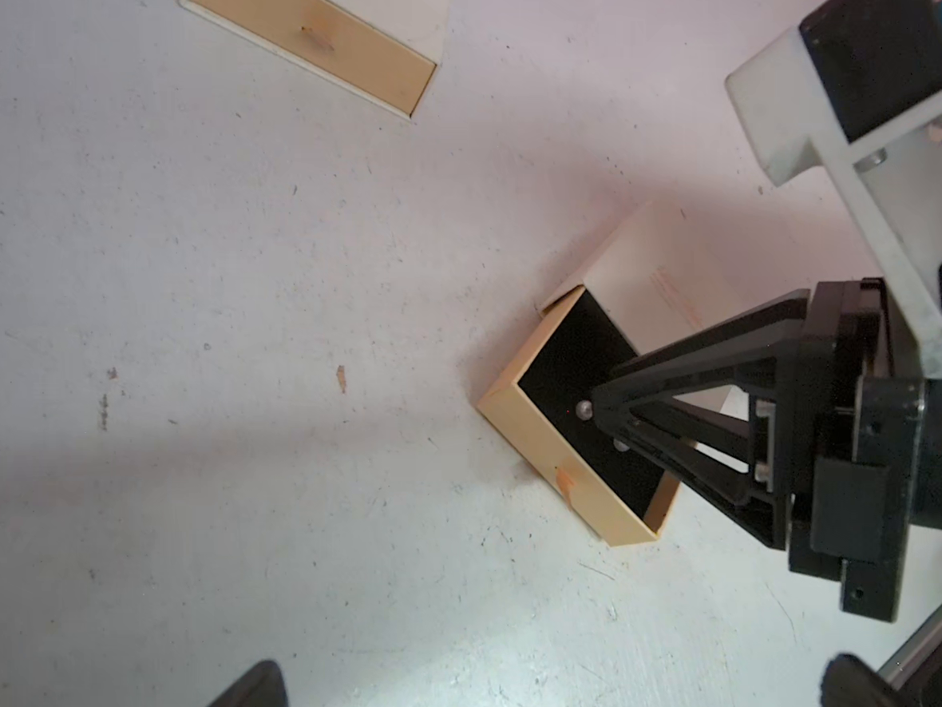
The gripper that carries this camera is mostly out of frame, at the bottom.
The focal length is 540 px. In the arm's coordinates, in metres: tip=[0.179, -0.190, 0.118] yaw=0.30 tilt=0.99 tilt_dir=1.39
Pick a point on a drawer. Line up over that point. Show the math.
Drawer: pixel (566, 367)
Spot straight below the gripper: (360, 655)
Error right in the picture ~ 0.064 m
Error up in the picture ~ 0.102 m
Picture right, in the arm's axes = (cos(yaw), sin(yaw)) = (cos(0.30), sin(0.30)) = (0.955, 0.296)
Picture up, in the arm's axes = (-sin(yaw), cos(yaw)) = (-0.296, 0.955)
Move = error right * picture right + error up * picture up = 0.064 * (0.955, 0.296) + 0.102 * (-0.296, 0.955) = (0.031, 0.116) m
New position = tip + move = (0.179, -0.190) + (0.031, 0.116) = (0.210, -0.074) m
Length of the move = sqrt(0.031**2 + 0.116**2) = 0.120 m
Lined up before the move (within 0.02 m)? 0.120 >= 0.02, so no
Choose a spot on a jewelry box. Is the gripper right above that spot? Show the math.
Jewelry box: pixel (656, 267)
Spot straight below the gripper: (360, 655)
Error right in the picture ~ 0.117 m
Error up in the picture ~ 0.164 m
Picture right, in the arm's axes = (cos(yaw), sin(yaw)) = (cos(0.30), sin(0.30)) = (0.955, 0.296)
Picture up, in the arm's axes = (-sin(yaw), cos(yaw)) = (-0.296, 0.955)
Move = error right * picture right + error up * picture up = 0.117 * (0.955, 0.296) + 0.164 * (-0.296, 0.955) = (0.063, 0.191) m
New position = tip + move = (0.179, -0.190) + (0.063, 0.191) = (0.242, 0.001) m
Length of the move = sqrt(0.063**2 + 0.191**2) = 0.201 m
Lined up (within 0.02 m)? 0.201 >= 0.02, so no
